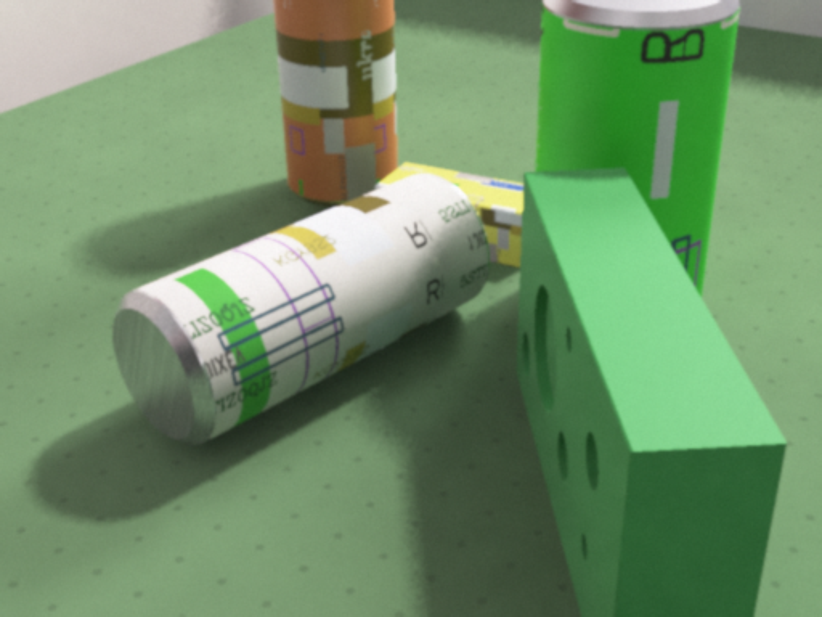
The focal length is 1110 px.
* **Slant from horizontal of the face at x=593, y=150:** 90 deg
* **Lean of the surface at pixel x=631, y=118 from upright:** 0 deg
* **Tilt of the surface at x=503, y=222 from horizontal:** 90 deg
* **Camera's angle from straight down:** 60 deg
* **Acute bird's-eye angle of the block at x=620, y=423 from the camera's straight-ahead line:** 3 deg
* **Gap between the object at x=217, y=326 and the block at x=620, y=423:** 3.0 cm
